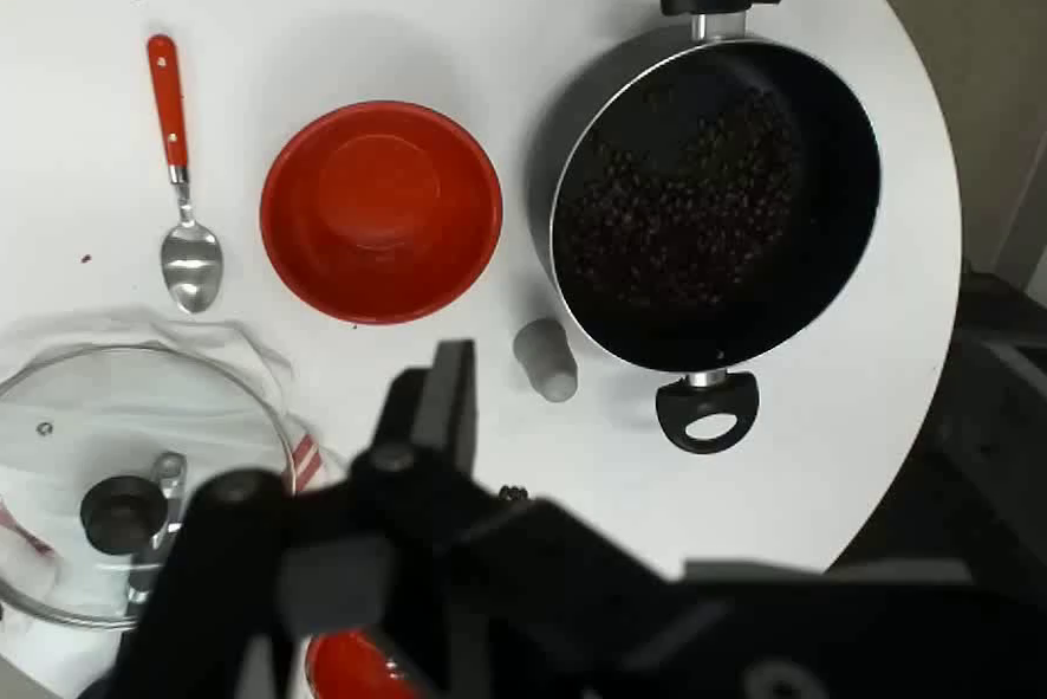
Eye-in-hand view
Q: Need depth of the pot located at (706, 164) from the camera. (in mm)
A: Somewhere near 680 millimeters.
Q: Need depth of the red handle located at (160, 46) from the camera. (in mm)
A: Somewhere near 555 millimeters.
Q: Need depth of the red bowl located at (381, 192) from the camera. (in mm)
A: Somewhere near 633 millimeters.
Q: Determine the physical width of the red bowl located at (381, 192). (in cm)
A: Looks like 16.1 centimeters.
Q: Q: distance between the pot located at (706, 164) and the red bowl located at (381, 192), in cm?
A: 25.2 centimeters
